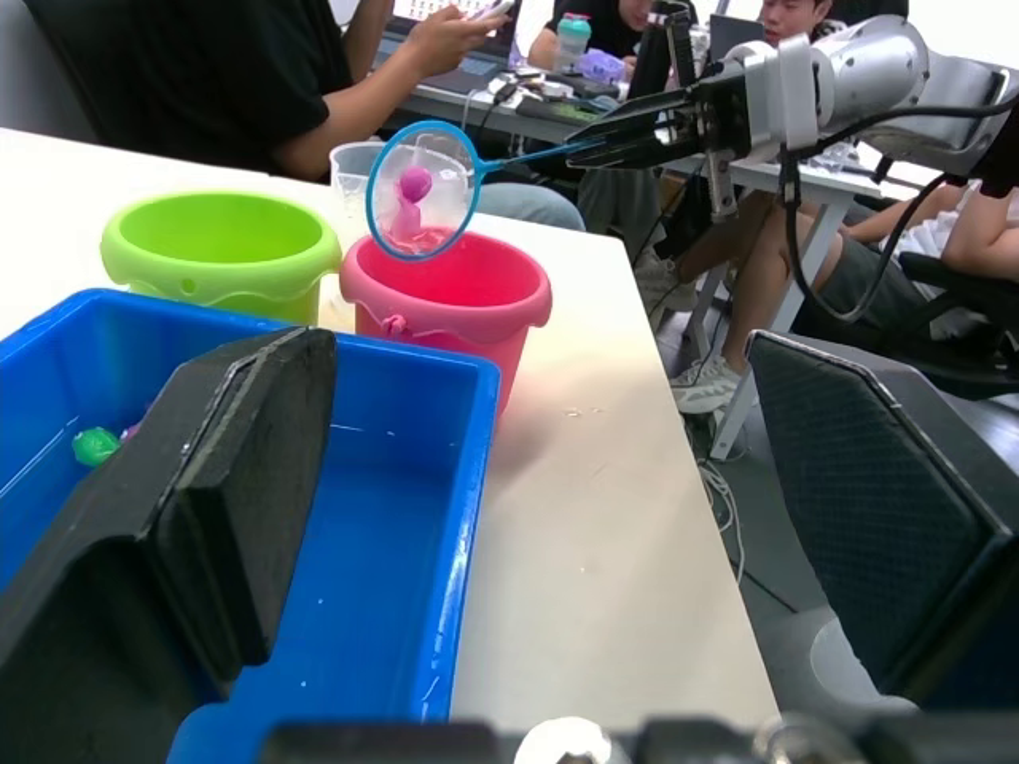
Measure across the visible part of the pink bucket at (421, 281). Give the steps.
True size ~ 10.3 cm
Edge pixels: (355, 245), (525, 339)
Apparent size = sqrt((525 - 355)**2 + (339 - 245)**2) = 194 px
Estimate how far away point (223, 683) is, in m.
0.066
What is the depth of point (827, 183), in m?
1.107
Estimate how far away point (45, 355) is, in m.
0.250
